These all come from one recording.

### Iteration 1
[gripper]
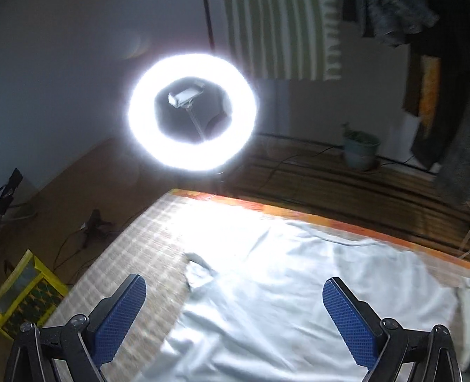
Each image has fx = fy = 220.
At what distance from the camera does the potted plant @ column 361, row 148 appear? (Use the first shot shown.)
approximately 66.6 cm
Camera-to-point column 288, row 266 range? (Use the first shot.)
approximately 32.6 cm

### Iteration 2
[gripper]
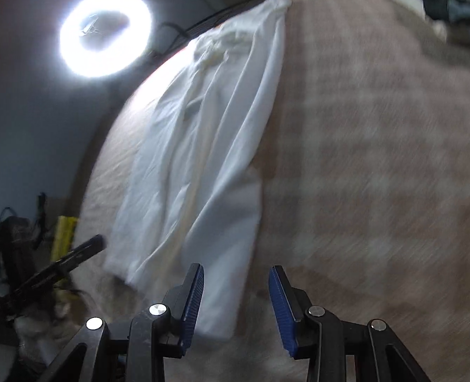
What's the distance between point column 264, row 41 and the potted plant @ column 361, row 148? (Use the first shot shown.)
approximately 50.8 cm
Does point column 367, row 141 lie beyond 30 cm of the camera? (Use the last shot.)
no
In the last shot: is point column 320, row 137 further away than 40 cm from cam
no
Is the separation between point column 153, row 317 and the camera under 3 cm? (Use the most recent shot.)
no
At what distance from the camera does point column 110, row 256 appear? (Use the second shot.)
approximately 28.5 cm
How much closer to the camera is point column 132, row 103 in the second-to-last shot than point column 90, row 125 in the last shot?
161.7 cm
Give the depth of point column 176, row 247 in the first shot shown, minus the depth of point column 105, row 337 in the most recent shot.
34.9 cm
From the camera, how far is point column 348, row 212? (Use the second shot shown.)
approximately 12.8 cm
